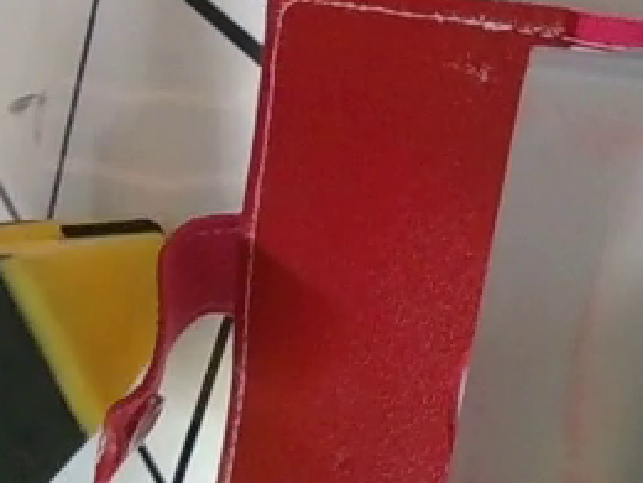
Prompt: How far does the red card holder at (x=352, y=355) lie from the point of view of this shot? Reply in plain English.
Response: From the viewpoint of this photo, the red card holder at (x=352, y=355) is 14.9 cm away.

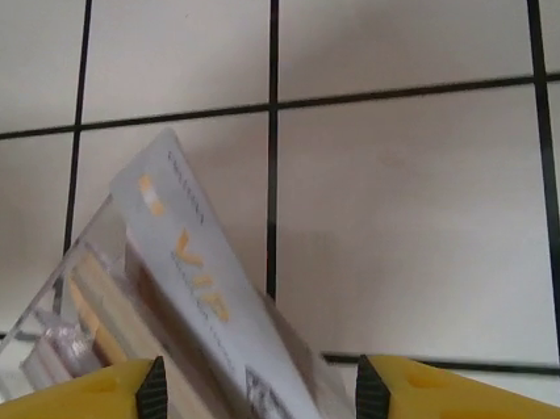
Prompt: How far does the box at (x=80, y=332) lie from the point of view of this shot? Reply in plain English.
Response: From the viewpoint of this photo, the box at (x=80, y=332) is 16.1 cm away.

